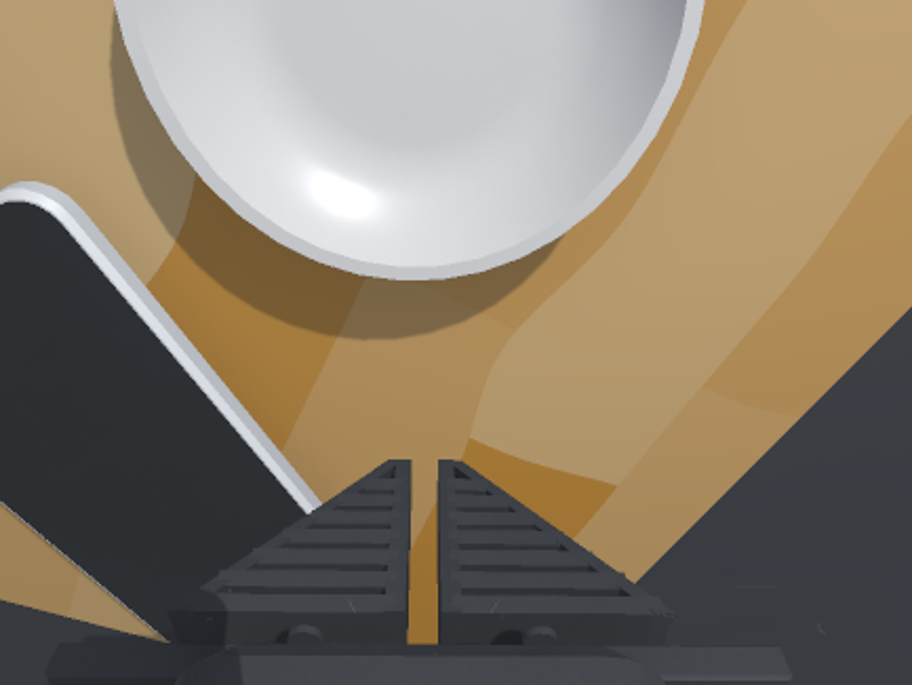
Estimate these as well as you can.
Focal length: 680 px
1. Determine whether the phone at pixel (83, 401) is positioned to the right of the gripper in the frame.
no
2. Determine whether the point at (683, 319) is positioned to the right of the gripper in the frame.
yes
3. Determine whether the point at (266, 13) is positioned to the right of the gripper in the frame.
no
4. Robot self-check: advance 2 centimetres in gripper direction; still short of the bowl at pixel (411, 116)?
yes
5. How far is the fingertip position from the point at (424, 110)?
around 7.4 centimetres
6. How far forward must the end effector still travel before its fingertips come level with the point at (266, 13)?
around 3.6 centimetres
